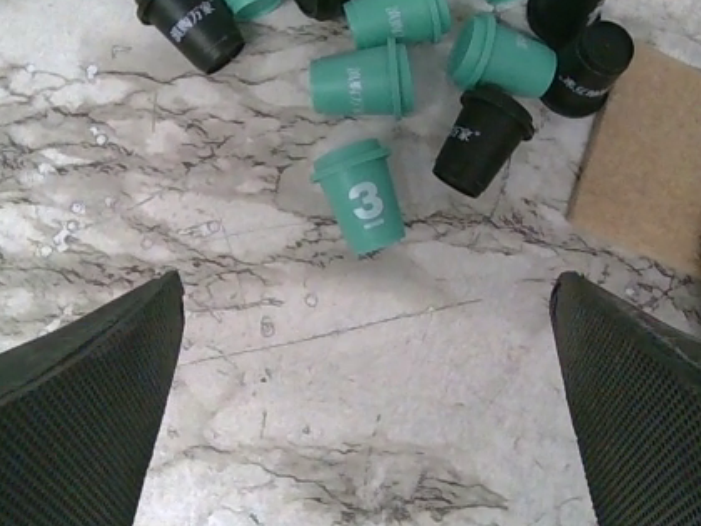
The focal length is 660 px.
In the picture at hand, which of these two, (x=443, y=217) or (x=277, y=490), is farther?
(x=443, y=217)

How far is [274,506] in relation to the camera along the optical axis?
276 millimetres

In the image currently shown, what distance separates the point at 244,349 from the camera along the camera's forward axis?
284 mm

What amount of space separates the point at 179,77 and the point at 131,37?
0.030m

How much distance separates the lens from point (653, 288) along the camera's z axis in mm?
301

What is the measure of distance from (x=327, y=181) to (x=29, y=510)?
19.8cm

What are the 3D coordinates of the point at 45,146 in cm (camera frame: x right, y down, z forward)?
(-13.5, -5.2, 29.2)

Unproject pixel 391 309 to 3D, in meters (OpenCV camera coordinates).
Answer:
(0.018, 0.020, 0.291)

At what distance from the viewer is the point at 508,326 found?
0.293m

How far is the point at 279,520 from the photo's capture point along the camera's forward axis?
0.903ft

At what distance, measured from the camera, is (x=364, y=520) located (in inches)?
10.92

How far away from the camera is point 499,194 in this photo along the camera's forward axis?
0.992 ft

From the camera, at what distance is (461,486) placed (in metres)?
0.282

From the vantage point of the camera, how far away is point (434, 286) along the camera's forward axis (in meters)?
0.294

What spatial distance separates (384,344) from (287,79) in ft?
0.427

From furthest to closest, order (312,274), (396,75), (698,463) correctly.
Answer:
(312,274) → (396,75) → (698,463)

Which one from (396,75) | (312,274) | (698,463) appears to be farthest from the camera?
(312,274)

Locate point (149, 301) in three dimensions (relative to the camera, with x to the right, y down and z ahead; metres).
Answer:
(-0.039, 0.007, 0.129)

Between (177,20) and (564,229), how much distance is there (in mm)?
197

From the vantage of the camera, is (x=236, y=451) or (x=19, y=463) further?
(x=236, y=451)

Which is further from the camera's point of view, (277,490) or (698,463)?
(277,490)

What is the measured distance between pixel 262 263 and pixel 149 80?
0.100m

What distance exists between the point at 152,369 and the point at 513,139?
7.76 inches
